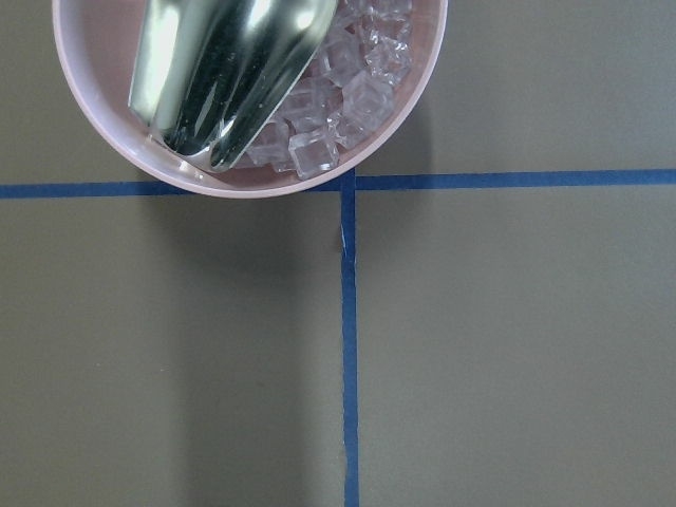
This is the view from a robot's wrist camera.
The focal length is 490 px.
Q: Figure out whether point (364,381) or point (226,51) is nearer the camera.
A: point (226,51)
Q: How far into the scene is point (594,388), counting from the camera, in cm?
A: 33.4
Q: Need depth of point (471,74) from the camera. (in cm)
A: 33.6
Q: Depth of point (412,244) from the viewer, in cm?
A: 33.9
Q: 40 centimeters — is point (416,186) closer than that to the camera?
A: Yes.
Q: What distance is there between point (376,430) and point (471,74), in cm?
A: 25.5
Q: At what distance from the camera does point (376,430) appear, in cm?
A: 34.0
